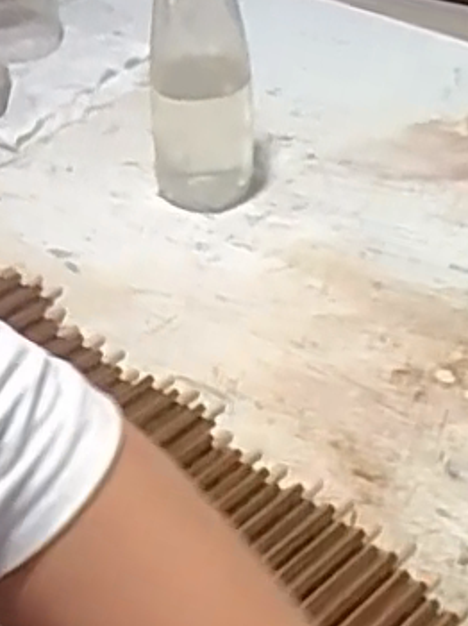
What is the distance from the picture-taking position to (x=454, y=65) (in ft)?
3.178

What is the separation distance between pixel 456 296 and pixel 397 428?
13.9cm

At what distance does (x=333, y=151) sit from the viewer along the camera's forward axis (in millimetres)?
853

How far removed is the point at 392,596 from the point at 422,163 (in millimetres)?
456

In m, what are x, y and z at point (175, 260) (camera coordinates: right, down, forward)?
(-0.044, -0.038, 0.749)

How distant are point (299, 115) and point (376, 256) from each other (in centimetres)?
21.0

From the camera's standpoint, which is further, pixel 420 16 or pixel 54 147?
pixel 420 16

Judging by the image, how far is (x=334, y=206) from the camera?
79.3 cm

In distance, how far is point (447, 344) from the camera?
0.663 m

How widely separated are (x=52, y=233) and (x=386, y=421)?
0.318 m

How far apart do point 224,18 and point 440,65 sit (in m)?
0.301

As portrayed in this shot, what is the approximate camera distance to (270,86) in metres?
0.922

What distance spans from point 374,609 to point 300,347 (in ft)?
0.782

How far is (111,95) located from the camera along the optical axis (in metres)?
0.950

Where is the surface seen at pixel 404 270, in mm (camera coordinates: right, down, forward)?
(119, -28, 725)

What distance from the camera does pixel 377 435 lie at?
0.594 meters

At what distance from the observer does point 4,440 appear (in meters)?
0.294

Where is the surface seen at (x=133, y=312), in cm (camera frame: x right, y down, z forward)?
(-7.1, 0.0, 70.4)

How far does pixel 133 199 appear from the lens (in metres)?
0.815
